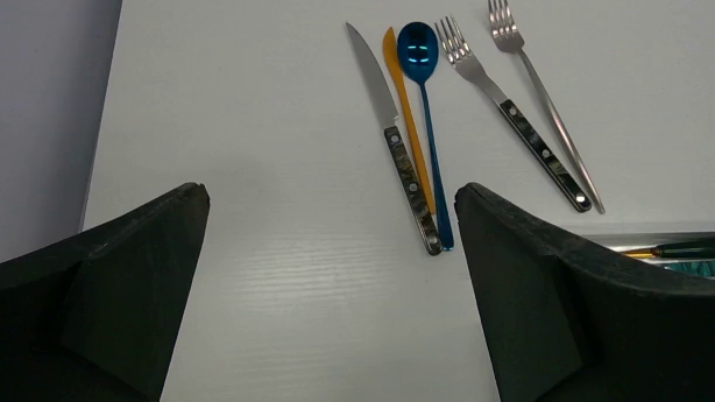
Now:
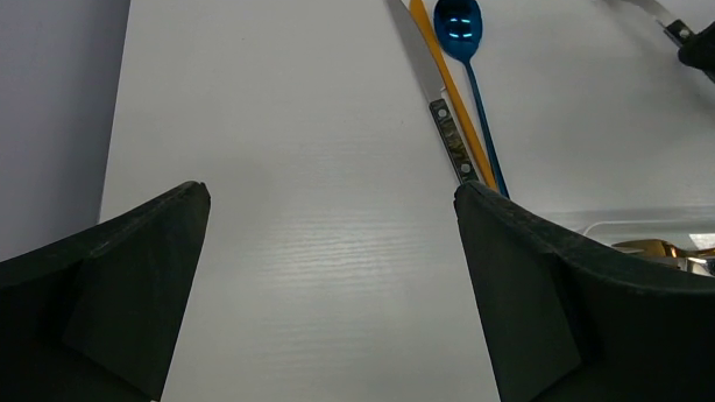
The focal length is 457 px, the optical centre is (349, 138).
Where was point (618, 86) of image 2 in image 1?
[545, 119]
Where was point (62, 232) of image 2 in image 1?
[47, 237]
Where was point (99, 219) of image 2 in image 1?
[84, 226]
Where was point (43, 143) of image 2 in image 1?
[34, 156]
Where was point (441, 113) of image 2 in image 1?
[394, 139]
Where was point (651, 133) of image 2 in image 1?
[570, 160]
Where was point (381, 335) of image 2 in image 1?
[335, 331]
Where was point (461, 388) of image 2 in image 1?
[403, 377]
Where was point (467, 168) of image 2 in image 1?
[414, 187]
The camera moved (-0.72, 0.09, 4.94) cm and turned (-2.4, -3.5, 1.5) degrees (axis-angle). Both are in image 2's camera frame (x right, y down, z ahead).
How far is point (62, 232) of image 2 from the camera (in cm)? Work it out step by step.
Match in image 1: (47, 237)
Lens distortion: small
Corrected for the turn = (47, 237) rotated by (2.4, 3.5, -1.5) degrees = (90, 221)
Parallax in x = 90 - 62 = 28 px
Pixels from centre = 90 - 349 = -259 px
Depth = (focal length · move right - pixels from centre · move ahead) / parallax = (457 · (-0.72) - (-259) · 4.94) / 28 = (-329.04 - (-1279.46)) / 28 = 950.42 / 28 = 33.9 cm
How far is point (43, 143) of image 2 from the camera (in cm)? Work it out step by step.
Match in image 1: (34, 156)
Lens distortion: small
Corrected for the turn = (34, 156) rotated by (2.4, 3.5, -1.5) degrees = (74, 144)
Parallax in x = 74 - 43 = 31 px
Pixels from centre = 74 - 349 = -275 px
Depth = (focal length · move right - pixels from centre · move ahead) / parallax = (457 · (-0.72) - (-275) · 4.94) / 31 = (-329.04 - (-1358.5)) / 31 = 1029.46 / 31 = 33.2 cm
